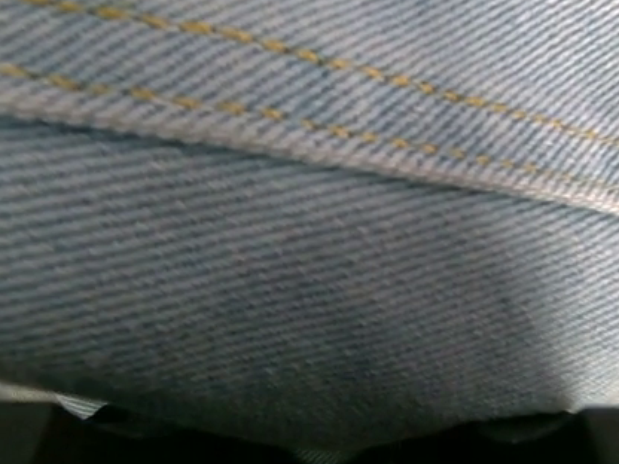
Where along the depth axis is the spot at pixel 442,176, counting from the camera (centimetres)?
6.0 centimetres
Give me the range from the camera to the spot at pixel 479,192. Give it in centimetres.
6.1 centimetres
What's the distance between the spot at pixel 11,348 and the spot at pixel 442,305 (centimetres)?
4.3 centimetres
What's the camera depth reading for the spot at pixel 442,305 (centimetres)?
6.2 centimetres
please estimate depth for the spot at pixel 584,381
Give it in centimetres.
6.7 centimetres
Is the spot at pixel 325,63 nearer than 10 centimetres to the camera or not? Reply YES or NO.
YES
camera to the spot at pixel 11,348 distance pls
Give it in centimetres.
5.7 centimetres
Estimate the camera's range to the spot at pixel 600,244. Give it in centimetres.
6.5 centimetres
